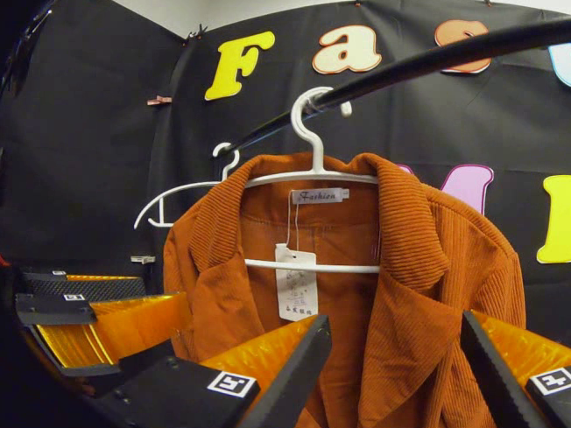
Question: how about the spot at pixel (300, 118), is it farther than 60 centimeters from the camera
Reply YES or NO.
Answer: NO.

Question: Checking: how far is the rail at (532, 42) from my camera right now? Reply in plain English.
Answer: It's 7.7 centimeters away.

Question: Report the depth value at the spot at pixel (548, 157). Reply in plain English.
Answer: Estimated at 53.8 centimeters.

